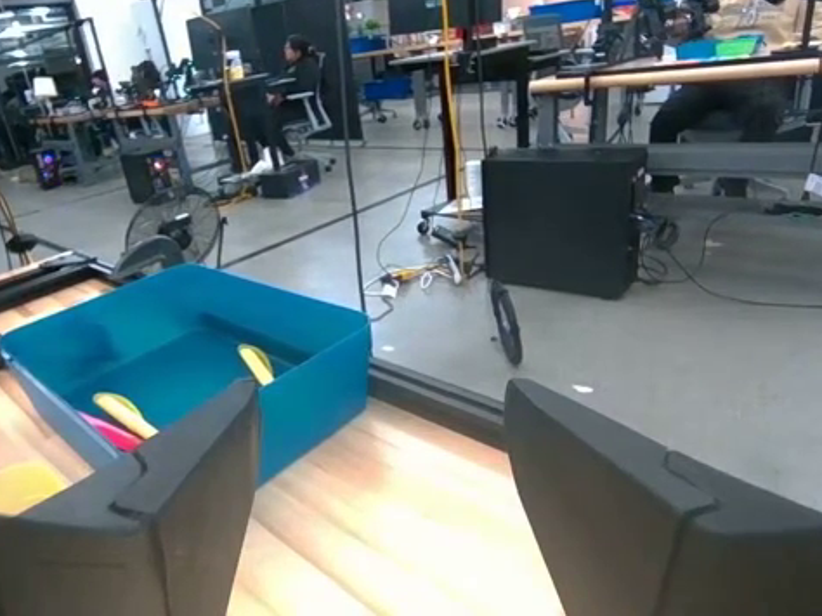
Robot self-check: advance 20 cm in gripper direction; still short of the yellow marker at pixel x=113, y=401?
yes
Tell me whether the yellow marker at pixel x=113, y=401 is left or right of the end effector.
left
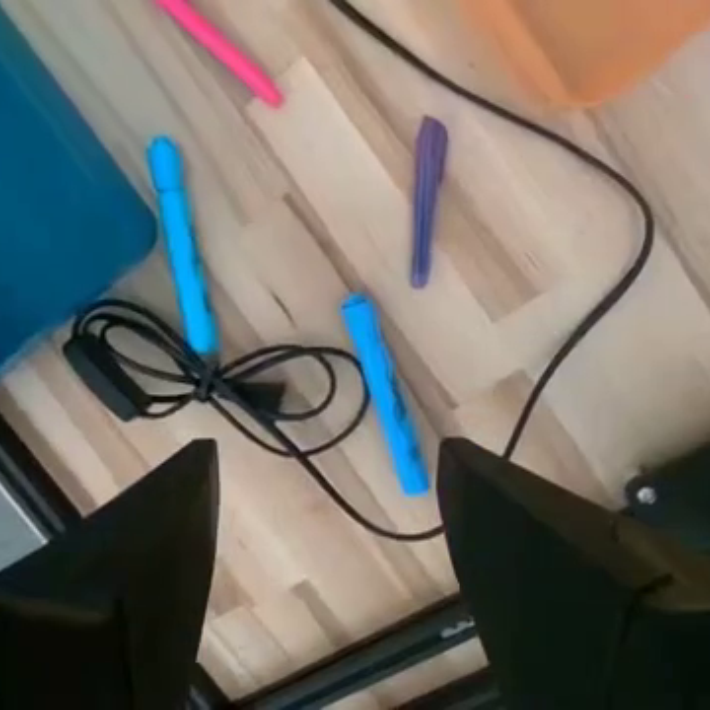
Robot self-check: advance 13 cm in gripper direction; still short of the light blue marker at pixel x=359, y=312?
yes
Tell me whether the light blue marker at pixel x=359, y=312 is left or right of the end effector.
right
